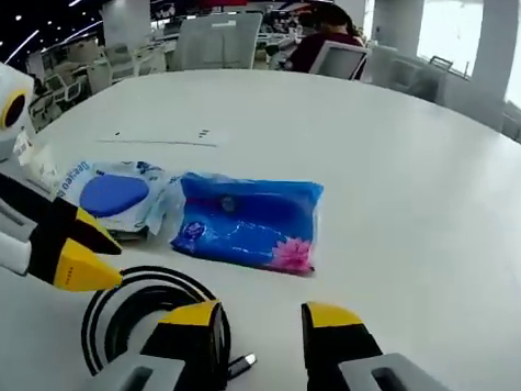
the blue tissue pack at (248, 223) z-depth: 21.7 cm
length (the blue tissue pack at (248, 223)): 12.7 cm
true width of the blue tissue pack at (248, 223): 7.5 cm
